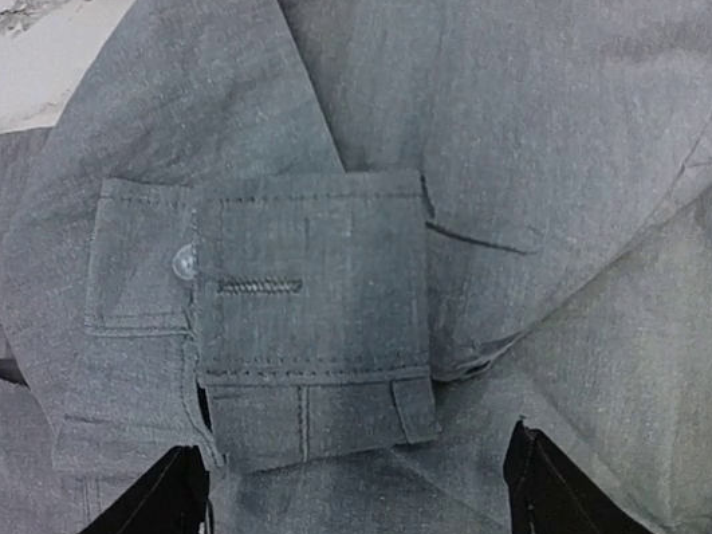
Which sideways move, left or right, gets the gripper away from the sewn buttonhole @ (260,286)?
right
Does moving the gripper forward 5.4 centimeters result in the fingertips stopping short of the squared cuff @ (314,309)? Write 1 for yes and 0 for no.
0
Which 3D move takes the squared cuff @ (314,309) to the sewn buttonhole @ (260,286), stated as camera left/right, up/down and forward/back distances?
1.4 centimeters left / 0.6 centimeters up / 0.1 centimeters back
